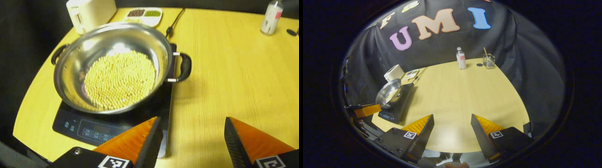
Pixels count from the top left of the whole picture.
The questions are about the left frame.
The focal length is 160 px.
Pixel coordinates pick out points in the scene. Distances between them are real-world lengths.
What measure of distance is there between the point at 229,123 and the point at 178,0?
25.31 inches

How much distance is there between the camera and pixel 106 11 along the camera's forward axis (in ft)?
1.928

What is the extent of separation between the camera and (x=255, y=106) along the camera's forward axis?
32.0 centimetres

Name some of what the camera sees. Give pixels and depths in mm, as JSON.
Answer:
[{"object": "round yellow wooden table", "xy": [262, 80], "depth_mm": 354}, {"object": "black induction cooktop", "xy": [106, 127], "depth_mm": 322}]

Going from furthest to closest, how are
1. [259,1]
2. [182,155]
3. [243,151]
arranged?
[259,1] > [182,155] > [243,151]

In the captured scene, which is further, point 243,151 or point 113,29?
point 113,29

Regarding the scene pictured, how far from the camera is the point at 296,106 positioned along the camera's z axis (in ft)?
0.932

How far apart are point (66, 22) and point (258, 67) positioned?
94.4cm

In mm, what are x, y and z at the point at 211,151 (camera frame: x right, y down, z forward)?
(112, 163, 284)

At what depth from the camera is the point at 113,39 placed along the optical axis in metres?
0.419

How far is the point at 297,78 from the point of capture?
327mm

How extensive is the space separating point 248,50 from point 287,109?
0.253 metres

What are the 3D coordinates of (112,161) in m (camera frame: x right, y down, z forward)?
(-0.024, 0.051, 0.082)

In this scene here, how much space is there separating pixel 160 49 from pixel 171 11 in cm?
37.9

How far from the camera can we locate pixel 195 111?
0.346m

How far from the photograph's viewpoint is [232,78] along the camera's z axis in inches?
14.96

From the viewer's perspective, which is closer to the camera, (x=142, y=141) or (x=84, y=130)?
(x=142, y=141)

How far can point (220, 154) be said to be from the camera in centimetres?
27.7
